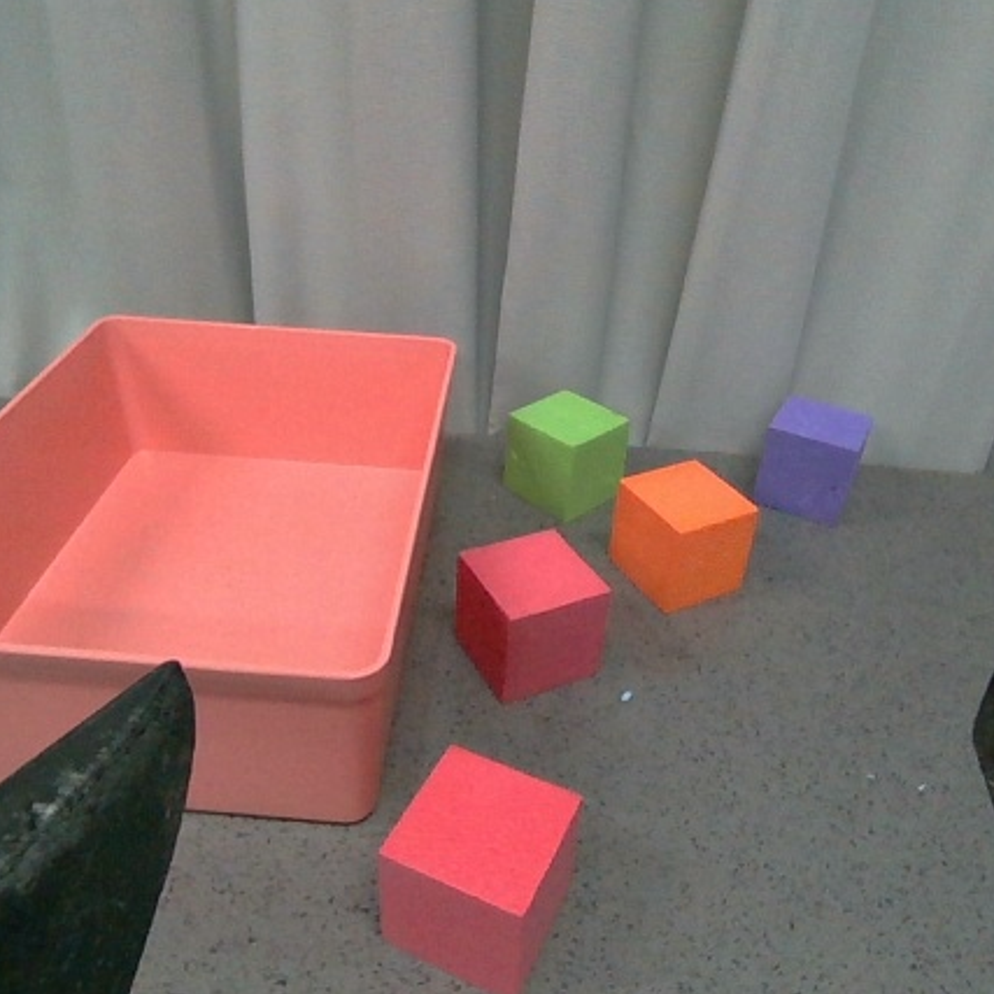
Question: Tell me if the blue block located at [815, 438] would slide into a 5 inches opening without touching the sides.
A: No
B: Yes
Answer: B

